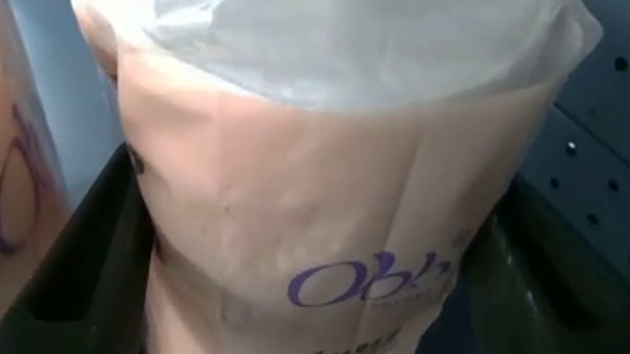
- What distance is the point at (608, 190) from the camera at?
1) 0.42 meters
2) 0.26 meters
- 2
- What's the straight distance from the point at (599, 219) over to the point at (62, 130)?
1) 0.45 meters
2) 0.75 meters
3) 0.27 meters
- 3
- Report the depth value at the point at (599, 219).
1) 0.92 meters
2) 0.50 meters
3) 0.14 meters
4) 0.27 meters
- 4
